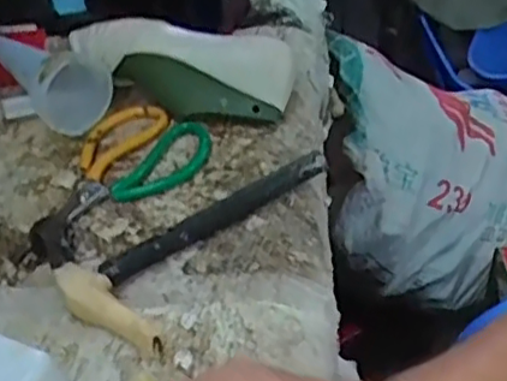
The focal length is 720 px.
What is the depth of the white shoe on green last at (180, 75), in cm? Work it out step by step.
Edges: (71, 47), (294, 80)
True size ≈ 20.4 cm
Size in the image = √((294 − 71)² + (80 − 47)²) = 225 px
Distance = focal length × true size / size in the image = 720 × 20.4 / 225 = 65.3 cm
